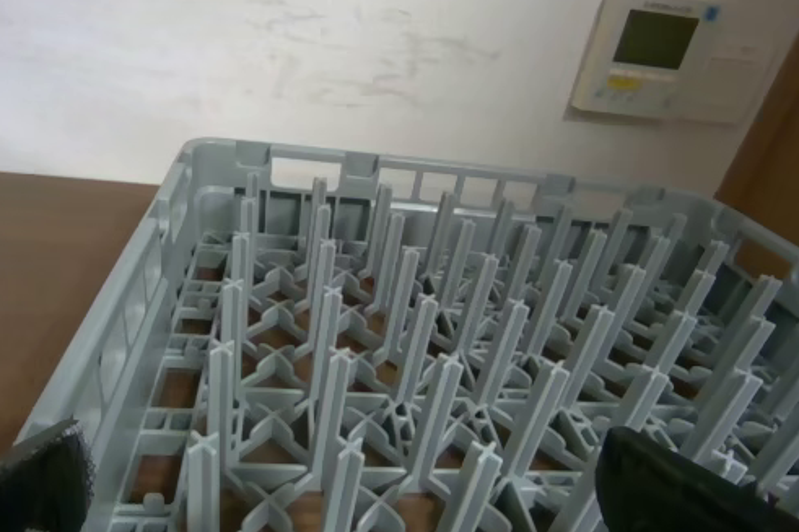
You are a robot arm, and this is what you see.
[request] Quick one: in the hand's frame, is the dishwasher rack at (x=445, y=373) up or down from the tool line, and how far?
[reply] 8.8cm down
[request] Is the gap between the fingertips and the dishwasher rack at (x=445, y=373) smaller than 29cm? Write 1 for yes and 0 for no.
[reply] 1
